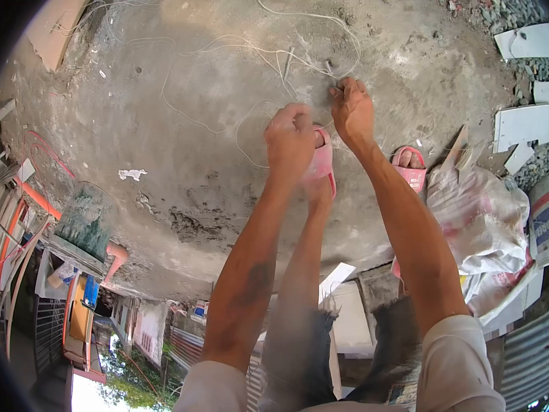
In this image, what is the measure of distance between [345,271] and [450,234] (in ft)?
1.839

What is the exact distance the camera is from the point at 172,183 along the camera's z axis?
2.050ft

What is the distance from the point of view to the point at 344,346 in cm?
128.0

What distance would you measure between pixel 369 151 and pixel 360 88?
0.397 feet

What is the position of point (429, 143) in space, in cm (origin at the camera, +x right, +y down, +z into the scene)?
(38.8, -16.3, 41.1)

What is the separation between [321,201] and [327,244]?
0.399 m

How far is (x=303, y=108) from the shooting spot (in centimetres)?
30.7

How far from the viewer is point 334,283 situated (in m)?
0.994

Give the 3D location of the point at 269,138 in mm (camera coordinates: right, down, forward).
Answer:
(-7, -92, 282)

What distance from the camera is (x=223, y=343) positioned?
20.7 centimetres

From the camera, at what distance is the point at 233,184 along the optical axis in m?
0.613

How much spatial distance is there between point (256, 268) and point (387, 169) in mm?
212

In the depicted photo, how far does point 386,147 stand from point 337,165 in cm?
13.6

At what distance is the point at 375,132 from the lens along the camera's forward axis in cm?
42.4

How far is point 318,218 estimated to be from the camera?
467mm

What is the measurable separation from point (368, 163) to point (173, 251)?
1.203 m

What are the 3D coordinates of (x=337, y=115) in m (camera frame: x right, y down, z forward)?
(0.099, -0.147, 0.309)

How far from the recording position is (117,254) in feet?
3.826
